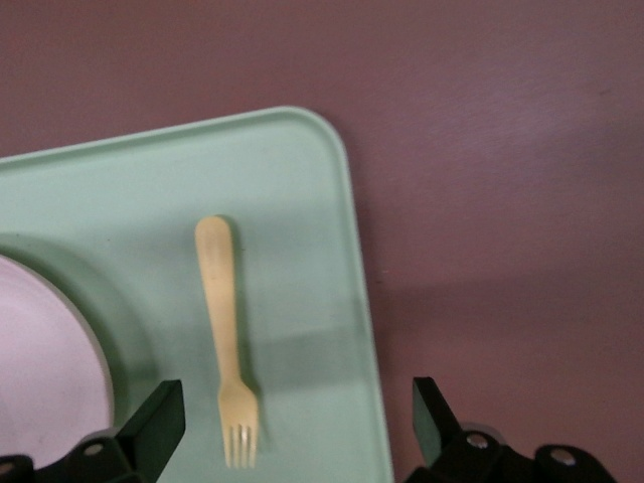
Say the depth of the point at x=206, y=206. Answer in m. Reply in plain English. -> The point at x=206, y=206 has a depth from the camera of 0.238 m.
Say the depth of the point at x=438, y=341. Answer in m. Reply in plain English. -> The point at x=438, y=341 has a depth from the camera of 0.242 m.
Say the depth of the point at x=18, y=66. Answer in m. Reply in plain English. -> The point at x=18, y=66 has a depth from the camera of 0.236 m.
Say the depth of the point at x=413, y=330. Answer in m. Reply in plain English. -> The point at x=413, y=330 has a depth from the camera of 0.242 m.
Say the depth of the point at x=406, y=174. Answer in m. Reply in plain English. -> The point at x=406, y=174 has a depth from the camera of 0.229 m.
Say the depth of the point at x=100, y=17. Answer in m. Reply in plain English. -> The point at x=100, y=17 has a depth from the camera of 0.228 m.
